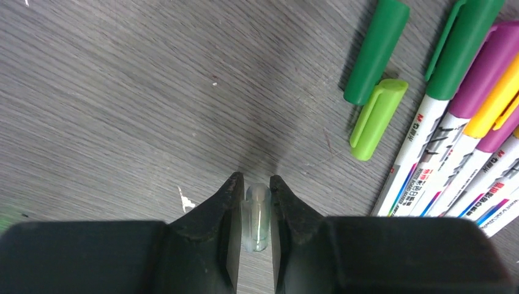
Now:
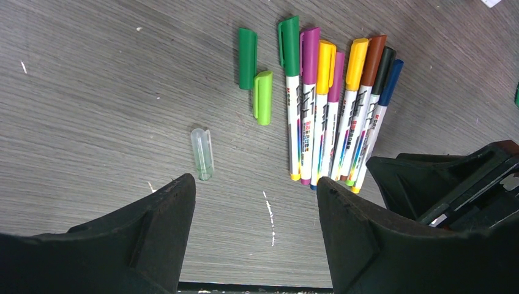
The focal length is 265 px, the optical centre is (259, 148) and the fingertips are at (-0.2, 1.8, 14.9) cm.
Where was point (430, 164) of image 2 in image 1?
out of view
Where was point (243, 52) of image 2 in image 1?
[373, 41]
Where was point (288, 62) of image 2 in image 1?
[442, 74]
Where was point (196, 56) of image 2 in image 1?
[290, 30]
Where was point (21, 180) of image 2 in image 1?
[24, 148]
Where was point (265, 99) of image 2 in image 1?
[378, 124]
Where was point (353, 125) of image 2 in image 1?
[495, 188]
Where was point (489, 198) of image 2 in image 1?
out of view
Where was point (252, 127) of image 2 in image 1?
[339, 154]
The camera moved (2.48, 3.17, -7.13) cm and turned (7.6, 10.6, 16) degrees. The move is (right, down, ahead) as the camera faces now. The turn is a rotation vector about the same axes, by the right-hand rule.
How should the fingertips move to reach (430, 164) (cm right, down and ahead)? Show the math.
In image 1: out of view, so can't triangulate
Depth ≈ 19.7 cm
Right of the camera ≈ 12.9 cm
Down from the camera ≈ 1.1 cm
Offset = (right, down, depth) − fingertips = (12.9, 1.1, 19.7) − (-0.2, 1.8, 14.9) = (13.1, -0.7, 4.8) cm
Would closing now pinch that exact spot? no
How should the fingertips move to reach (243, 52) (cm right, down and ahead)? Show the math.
In image 1: (373, 41)
Lens distortion: small
Corrected for the turn = (373, 41) rotated by (-7.6, -10.6, -16) degrees = (290, 66)
Parallax in x = 290 − 243 = 47 px
Pixels from centre = 290 − 259 = 31 px
Depth = (focal length × move right − pixels from centre × move ahead) / parallax = (265 × 2.48 − 31 × (-7.13)) / 47 = (657.2 − (-221.03)) / 47 = 878.23 / 47 = 18.7 cm
Right of the camera = (x − centre x) × depth / focal length = (243 − 259) × 18.7 / 265 = -1.1 cm
Down from the camera = (y − centre y) × depth / focal length = (52 − 148) × 18.7 / 265 = -6.8 cm
Offset = (right, down, depth) − fingertips = (-1.1, -6.8, 18.7) − (-0.2, 1.8, 14.9) = (-0.9, -8.6, 3.8) cm
Would closing now pinch that exact spot? no
